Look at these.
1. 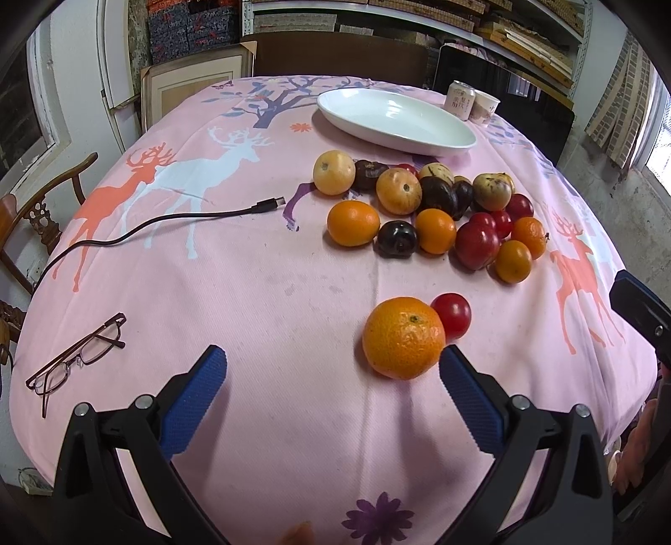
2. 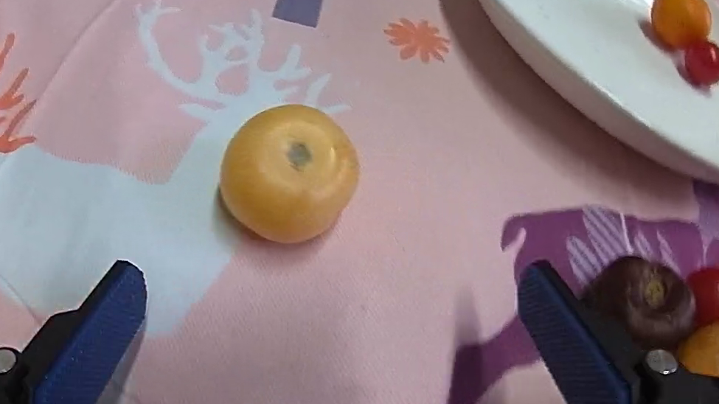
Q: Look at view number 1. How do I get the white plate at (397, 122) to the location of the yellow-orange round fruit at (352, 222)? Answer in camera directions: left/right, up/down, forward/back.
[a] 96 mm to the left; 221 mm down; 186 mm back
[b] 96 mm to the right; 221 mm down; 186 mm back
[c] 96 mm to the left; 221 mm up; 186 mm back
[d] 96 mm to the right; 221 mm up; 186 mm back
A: a
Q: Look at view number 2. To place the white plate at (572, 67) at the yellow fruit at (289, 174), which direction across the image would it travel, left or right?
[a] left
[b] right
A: a
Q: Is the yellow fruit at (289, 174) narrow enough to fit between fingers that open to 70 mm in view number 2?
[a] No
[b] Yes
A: b
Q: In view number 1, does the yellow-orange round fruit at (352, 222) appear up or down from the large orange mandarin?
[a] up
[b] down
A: a
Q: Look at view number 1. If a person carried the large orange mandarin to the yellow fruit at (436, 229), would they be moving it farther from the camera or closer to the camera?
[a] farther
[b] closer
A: a
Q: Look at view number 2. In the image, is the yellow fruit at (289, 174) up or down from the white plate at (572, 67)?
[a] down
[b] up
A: a
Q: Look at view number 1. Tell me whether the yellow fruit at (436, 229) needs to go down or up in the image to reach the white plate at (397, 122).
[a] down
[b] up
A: b
